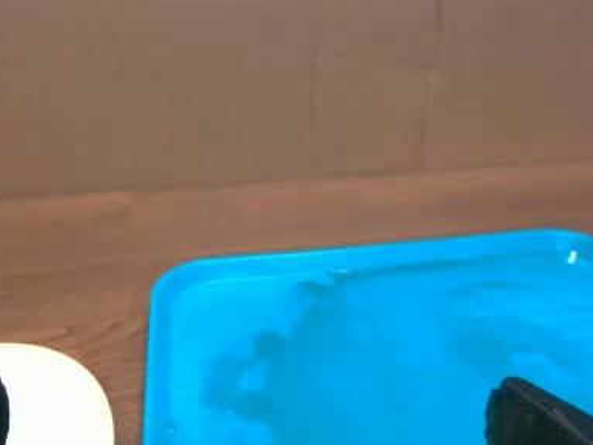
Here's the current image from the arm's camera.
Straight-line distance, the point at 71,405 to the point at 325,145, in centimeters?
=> About 43.9cm.
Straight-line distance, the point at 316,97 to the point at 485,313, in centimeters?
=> About 32.0cm.
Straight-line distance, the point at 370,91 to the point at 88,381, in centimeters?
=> About 46.3cm.
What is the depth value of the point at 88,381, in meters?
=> About 0.286m.
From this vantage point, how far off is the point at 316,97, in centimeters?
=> About 60.1cm.
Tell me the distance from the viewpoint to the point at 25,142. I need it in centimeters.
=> About 54.9cm.
